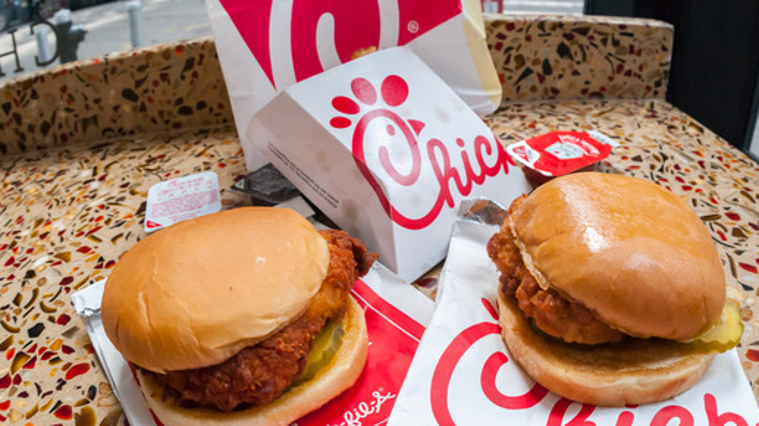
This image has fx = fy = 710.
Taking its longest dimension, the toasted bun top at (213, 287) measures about 10.8 centimeters.
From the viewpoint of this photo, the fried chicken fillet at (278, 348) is 32.3 centimeters away.
